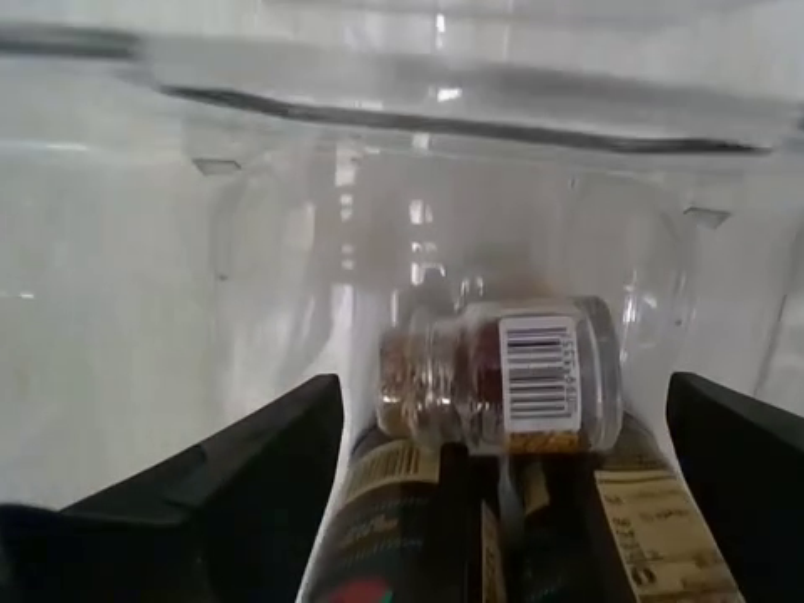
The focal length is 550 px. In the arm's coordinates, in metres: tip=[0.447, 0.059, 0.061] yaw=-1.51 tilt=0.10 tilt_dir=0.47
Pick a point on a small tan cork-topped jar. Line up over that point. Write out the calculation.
Small tan cork-topped jar: pixel (499, 376)
Where the gripper would land: (506, 348)
Error right in the image ≈ -0.001 m
Error up in the image ≈ -0.007 m
Image right, in the arm's axes = (cos(yaw), sin(yaw)) = (cos(-1.51), sin(-1.51)) = (0.061, -0.998)
Image up, in the arm's axes = (-sin(yaw), cos(yaw)) = (0.998, 0.061)
Move = error right * image right + error up * image up = -0.001 * (0.061, -0.998) + (-0.007) * (0.998, 0.061) = (-0.007, 0.001) m
Goal = tip + move = (0.447, 0.059) + (-0.007, 0.001) = (0.440, 0.060) m
Distance to move = sqrt((-0.007)^2 + 0.001^2) = 0.007 m
Already lined up (within 0.02 m)? 0.007 < 0.02, so yes
